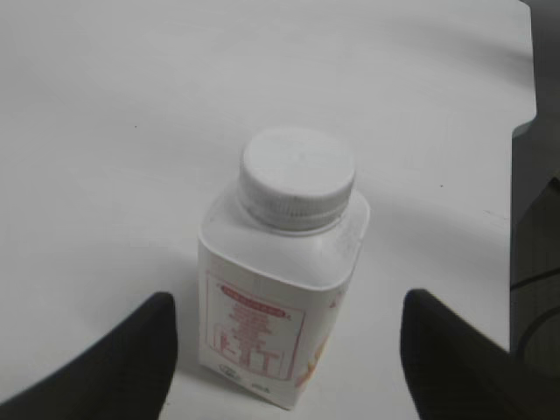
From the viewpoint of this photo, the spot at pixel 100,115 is 0.31 m away.
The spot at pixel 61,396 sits 0.07 m from the camera.
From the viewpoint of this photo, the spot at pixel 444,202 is 0.32 m away.
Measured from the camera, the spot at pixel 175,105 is 0.33 m away.
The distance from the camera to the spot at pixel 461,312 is 0.26 m.
